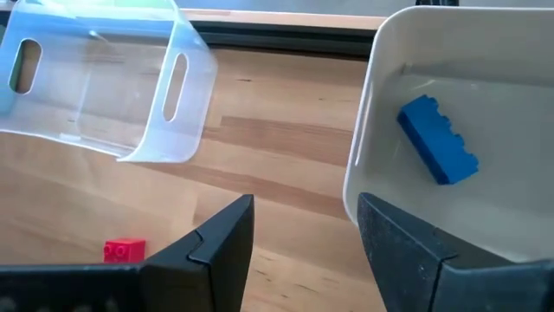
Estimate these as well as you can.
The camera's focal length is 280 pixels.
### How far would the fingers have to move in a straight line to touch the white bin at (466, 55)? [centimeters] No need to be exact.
approximately 17cm

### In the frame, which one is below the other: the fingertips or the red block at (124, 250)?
the red block at (124, 250)

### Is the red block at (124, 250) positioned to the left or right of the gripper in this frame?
left

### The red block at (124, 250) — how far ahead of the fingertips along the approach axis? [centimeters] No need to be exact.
approximately 13cm

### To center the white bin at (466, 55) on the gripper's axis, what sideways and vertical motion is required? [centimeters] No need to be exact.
right by 12cm, up by 5cm

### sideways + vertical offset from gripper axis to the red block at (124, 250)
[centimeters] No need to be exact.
left by 16cm, down by 12cm

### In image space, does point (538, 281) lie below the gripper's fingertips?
yes

